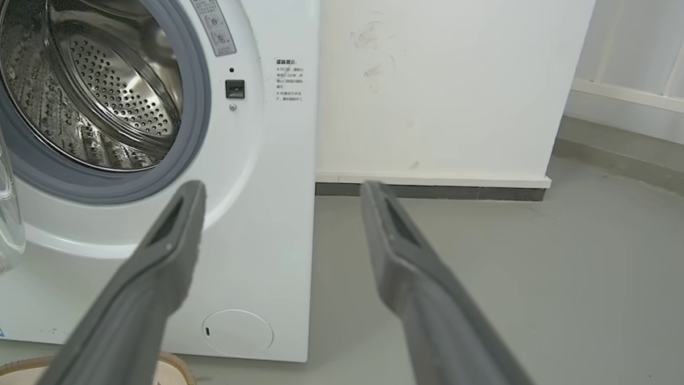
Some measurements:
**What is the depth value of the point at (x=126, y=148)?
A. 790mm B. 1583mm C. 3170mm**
A

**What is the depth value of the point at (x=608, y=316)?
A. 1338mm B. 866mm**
B

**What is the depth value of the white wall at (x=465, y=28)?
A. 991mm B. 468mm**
A

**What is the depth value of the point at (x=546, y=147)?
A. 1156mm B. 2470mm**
A

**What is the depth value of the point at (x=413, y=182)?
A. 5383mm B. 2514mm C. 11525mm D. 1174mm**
D

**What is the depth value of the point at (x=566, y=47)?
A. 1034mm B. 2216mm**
A

